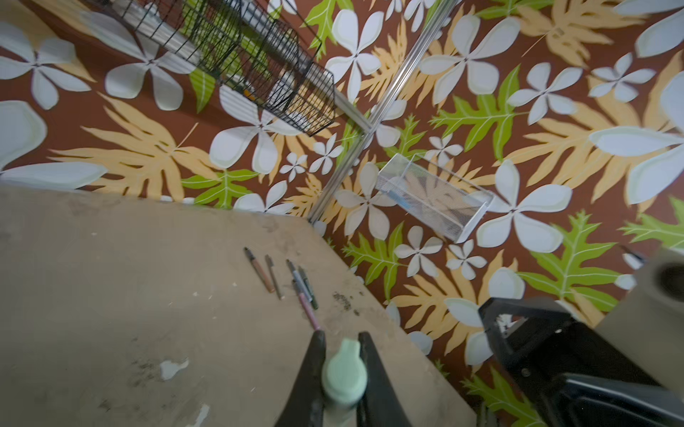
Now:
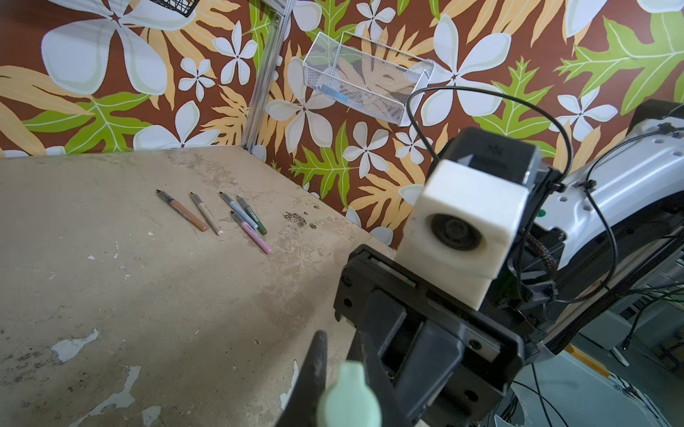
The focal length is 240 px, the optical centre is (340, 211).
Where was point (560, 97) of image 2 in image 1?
[626, 256]
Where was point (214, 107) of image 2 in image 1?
[298, 187]
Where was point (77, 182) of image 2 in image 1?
[198, 228]
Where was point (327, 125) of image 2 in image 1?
[386, 221]
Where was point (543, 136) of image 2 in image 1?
[608, 289]
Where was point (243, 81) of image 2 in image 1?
[324, 172]
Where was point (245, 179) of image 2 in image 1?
[307, 251]
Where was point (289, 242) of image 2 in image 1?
[334, 323]
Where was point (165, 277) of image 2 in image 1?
[238, 327]
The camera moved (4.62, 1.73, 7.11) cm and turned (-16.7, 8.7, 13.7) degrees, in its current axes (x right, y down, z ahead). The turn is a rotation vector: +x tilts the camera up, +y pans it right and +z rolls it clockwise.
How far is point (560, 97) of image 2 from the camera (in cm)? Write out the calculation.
In image 1: (626, 256)
Lens distortion: small, but non-square pixels can throw off triangulation
Depth by eye ≈ 50.2 cm
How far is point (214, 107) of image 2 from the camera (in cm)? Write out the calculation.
In image 1: (298, 187)
Lens distortion: small
With the camera's turn undone = (298, 187) rotated by (16.7, -8.7, -13.7) degrees = (241, 127)
Shift in x = 241 - 214 = 27 px
Pixels from centre = 241 - 340 = -99 px
Depth = (focal length · move right - pixels from centre · move ahead) / shift = (240 · 4.62 - (-99) · 7.11) / 27 = (1108.8 - (-703.89)) / 27 = 1812.69 / 27 = 67.1 cm
